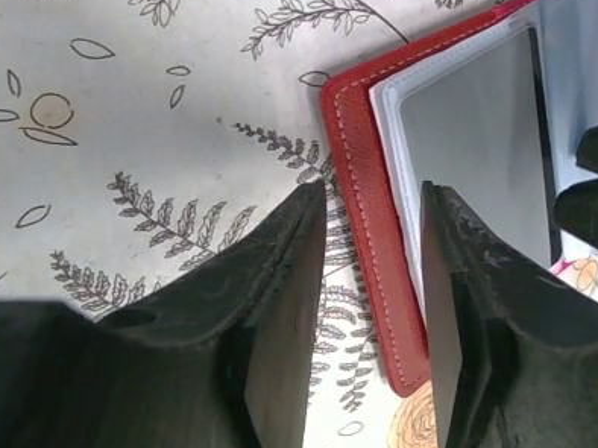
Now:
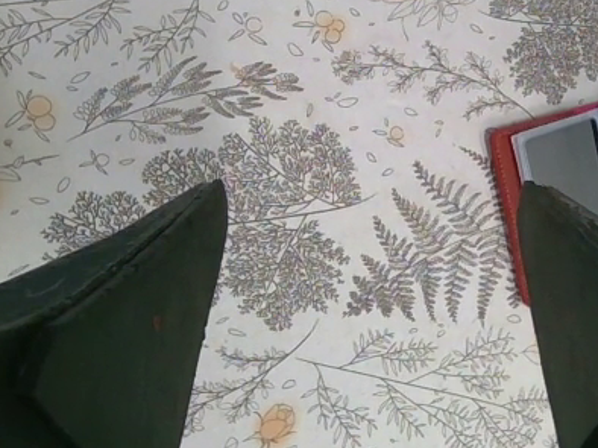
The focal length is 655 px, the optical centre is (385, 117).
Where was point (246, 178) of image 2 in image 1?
out of view
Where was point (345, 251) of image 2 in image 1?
out of view
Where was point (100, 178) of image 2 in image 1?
out of view
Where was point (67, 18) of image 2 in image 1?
out of view
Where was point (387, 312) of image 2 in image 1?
out of view
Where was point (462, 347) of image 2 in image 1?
out of view
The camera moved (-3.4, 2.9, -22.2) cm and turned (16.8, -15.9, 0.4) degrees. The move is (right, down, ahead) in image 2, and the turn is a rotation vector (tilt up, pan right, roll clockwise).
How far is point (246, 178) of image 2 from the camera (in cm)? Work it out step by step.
Same point in image 1: out of view, so can't triangulate
Depth ≈ 32.7 cm
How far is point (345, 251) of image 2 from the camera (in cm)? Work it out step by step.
Same point in image 1: out of view, so can't triangulate
Depth ≈ 34.4 cm
